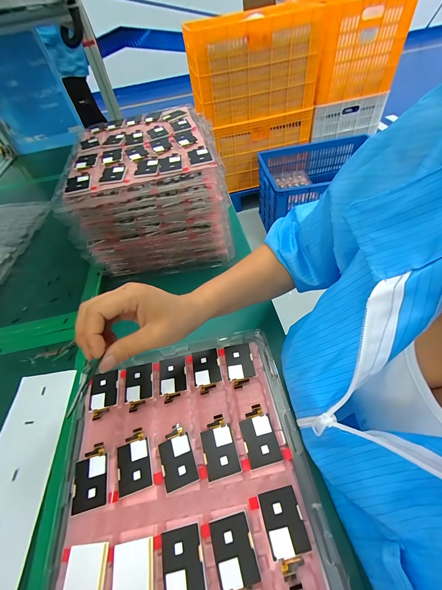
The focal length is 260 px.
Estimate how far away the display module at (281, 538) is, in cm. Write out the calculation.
Opposite edges: (268, 491), (292, 576)
Real size ≈ 7.9 cm
Apparent size = sqrt((292 - 268)^2 + (576 - 491)^2) = 88 px
Depth = focal length * real size / apparent size = 260 * 7.9 / 88 = 23.3 cm
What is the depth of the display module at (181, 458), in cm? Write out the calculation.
Opposite edges: (173, 427), (187, 485)
Real size ≈ 6.4 cm
Apparent size = sqrt((187 - 173)^2 + (485 - 427)^2) = 60 px
Depth = focal length * real size / apparent size = 260 * 6.4 / 60 = 27.7 cm
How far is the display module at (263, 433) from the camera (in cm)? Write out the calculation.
Opposite edges: (253, 406), (270, 464)
Real size ≈ 6.6 cm
Apparent size = sqrt((270 - 253)^2 + (464 - 406)^2) = 60 px
Depth = focal length * real size / apparent size = 260 * 6.6 / 60 = 28.6 cm
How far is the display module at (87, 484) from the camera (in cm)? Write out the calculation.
Opposite edges: (95, 445), (93, 509)
Real size ≈ 6.6 cm
Apparent size = sqrt((95 - 93)^2 + (509 - 445)^2) = 64 px
Depth = focal length * real size / apparent size = 260 * 6.6 / 64 = 26.8 cm
